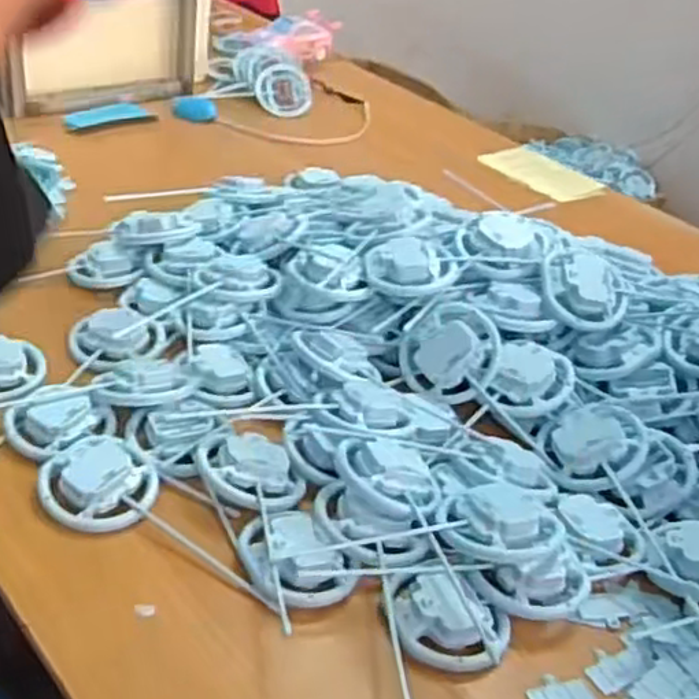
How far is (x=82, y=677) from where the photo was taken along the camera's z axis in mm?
616

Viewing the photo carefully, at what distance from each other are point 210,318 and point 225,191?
1.040 feet

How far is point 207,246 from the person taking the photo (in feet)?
3.585

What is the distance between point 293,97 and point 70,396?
1114 millimetres

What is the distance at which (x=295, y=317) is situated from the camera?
101.3cm

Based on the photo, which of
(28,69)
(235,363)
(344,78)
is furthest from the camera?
(344,78)

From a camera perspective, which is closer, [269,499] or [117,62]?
[269,499]

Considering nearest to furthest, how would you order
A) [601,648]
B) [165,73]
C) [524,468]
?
[601,648]
[524,468]
[165,73]

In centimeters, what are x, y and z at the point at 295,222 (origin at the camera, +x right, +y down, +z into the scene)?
(-7.3, -16.0, 112.9)

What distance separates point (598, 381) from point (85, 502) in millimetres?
593

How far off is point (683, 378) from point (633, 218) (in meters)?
0.732

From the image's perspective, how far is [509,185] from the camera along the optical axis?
1.601 m

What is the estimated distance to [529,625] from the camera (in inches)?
29.61

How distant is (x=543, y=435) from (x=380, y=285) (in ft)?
0.806

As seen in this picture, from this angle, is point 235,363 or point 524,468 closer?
point 524,468

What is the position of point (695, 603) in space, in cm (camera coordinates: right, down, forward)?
(30.1, 22.4, 78.0)

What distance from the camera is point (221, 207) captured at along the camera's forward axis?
121.2 cm

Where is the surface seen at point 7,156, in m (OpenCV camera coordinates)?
(-0.114, -0.064, 0.286)

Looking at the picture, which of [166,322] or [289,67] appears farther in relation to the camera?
[289,67]

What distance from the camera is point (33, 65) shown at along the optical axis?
4.996ft

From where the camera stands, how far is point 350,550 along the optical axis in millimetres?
749

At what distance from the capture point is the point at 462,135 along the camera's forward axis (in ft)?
6.032

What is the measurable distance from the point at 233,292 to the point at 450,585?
1.476ft
